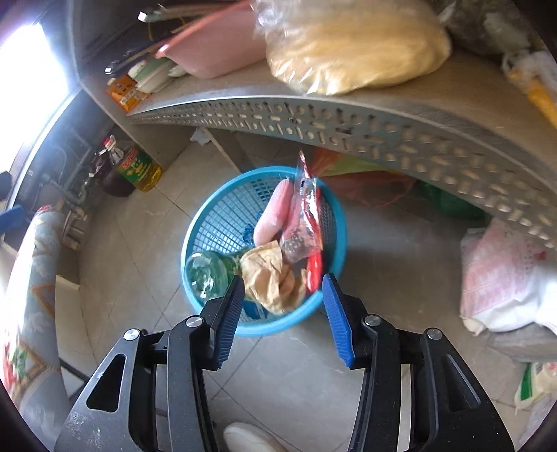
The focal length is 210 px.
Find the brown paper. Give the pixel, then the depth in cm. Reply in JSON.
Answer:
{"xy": [268, 274], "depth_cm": 26.7}

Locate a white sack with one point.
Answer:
[501,278]

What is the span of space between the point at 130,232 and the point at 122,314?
37.9 centimetres

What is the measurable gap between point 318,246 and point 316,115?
0.131 m

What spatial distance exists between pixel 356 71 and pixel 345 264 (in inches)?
15.00

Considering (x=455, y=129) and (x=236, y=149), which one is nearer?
(x=455, y=129)

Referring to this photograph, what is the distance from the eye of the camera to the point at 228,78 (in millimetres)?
235

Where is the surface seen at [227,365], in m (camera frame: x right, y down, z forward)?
(-0.136, 0.325, 0.420)

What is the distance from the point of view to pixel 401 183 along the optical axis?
37.5cm

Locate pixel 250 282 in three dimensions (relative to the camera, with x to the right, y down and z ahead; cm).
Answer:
(-4.5, 6.9, 27.1)

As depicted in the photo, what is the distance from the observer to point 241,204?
0.381m

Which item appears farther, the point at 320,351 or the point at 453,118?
the point at 320,351

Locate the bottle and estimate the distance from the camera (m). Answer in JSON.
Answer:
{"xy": [205, 271], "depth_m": 0.277}

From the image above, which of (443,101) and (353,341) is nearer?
(353,341)

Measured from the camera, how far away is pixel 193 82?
0.305 meters

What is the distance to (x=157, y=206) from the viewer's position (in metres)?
0.788

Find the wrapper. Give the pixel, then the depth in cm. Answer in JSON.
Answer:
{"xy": [306, 216], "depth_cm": 24.8}

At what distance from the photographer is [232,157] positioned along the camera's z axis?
1.475 feet

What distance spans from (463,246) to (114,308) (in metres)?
1.168

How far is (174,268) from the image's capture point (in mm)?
603

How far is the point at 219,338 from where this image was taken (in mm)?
73
